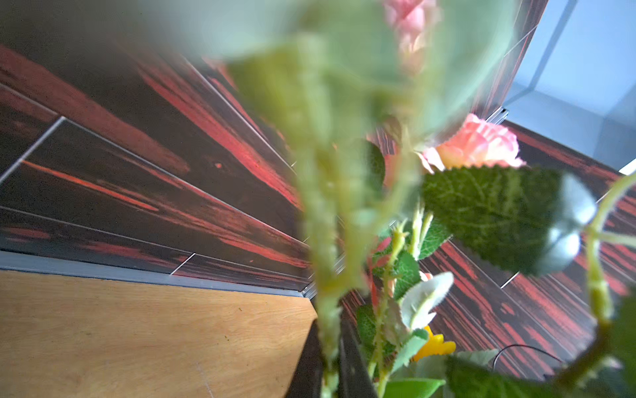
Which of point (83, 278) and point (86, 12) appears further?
point (83, 278)

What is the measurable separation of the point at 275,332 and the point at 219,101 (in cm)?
45.2

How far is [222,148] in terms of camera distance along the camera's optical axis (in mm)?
291

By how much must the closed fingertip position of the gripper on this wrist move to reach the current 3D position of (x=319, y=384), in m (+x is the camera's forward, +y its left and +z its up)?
(-0.033, 0.002, 0.002)

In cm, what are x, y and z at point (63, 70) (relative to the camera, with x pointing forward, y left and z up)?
(17.6, 20.7, 9.6)

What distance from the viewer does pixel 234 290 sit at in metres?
0.486

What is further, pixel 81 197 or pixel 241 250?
pixel 241 250

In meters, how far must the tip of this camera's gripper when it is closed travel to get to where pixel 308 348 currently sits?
0.022

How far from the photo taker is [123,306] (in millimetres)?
283

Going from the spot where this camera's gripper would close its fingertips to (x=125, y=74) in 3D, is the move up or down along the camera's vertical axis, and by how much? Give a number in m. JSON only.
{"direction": "up", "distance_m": 0.156}

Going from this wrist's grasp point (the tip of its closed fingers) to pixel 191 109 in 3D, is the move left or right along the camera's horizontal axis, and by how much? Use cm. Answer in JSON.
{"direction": "left", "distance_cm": 14.6}

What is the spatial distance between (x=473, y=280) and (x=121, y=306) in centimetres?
79.9

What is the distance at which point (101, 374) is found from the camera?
22.4 centimetres

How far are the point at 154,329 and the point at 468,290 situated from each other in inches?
29.38

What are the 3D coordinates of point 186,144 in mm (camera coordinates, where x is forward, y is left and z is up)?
(263, 164, 63)

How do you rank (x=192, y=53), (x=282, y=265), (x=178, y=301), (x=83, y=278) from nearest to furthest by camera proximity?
(x=192, y=53), (x=83, y=278), (x=178, y=301), (x=282, y=265)

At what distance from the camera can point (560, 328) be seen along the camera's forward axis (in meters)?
0.552

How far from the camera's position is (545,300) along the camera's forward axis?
0.581 metres

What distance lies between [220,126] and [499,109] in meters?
0.937

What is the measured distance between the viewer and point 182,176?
0.933ft

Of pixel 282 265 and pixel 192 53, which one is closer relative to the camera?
pixel 192 53

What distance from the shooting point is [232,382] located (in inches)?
13.04

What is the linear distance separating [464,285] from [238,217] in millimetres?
663

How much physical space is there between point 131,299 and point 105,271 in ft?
0.156

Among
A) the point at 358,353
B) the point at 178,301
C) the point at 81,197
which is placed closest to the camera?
the point at 358,353

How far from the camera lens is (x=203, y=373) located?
0.307 m

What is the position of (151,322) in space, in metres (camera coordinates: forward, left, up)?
(0.297, 0.233, -0.153)
